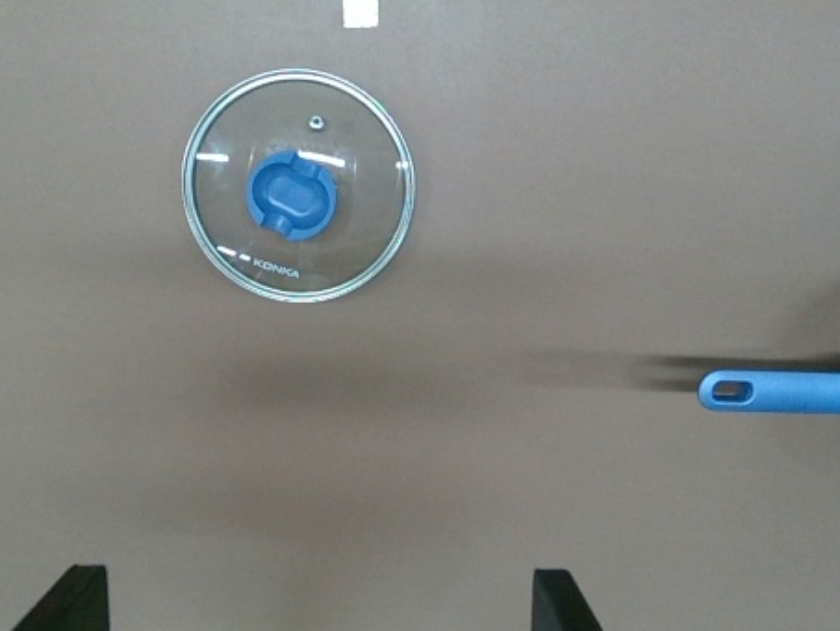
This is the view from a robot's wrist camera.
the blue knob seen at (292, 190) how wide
approximately 6.5 centimetres
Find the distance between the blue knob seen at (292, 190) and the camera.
approximately 50.0 centimetres
